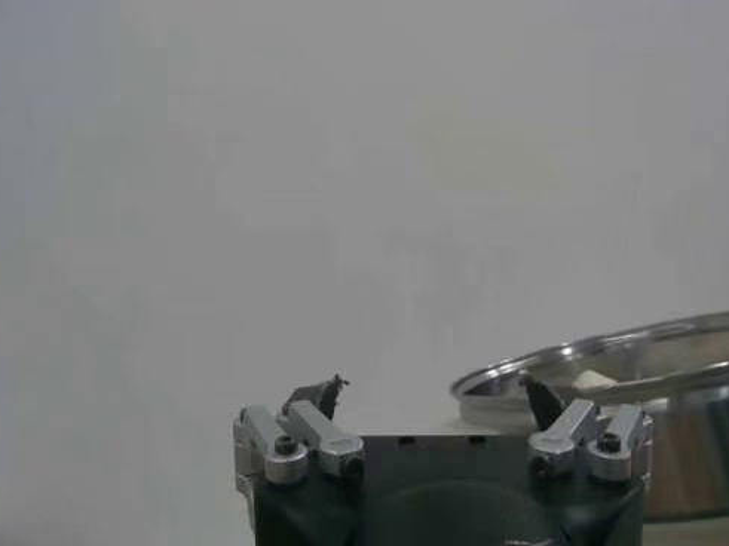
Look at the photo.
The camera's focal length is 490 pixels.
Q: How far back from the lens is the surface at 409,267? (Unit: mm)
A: 703 millimeters
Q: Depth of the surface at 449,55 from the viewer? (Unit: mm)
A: 724 millimeters
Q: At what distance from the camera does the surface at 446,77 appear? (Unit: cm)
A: 72.2 centimeters
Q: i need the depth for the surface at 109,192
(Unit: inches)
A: 27.8 inches
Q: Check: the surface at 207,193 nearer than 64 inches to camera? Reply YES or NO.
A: YES
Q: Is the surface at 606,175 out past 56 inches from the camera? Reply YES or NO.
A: NO
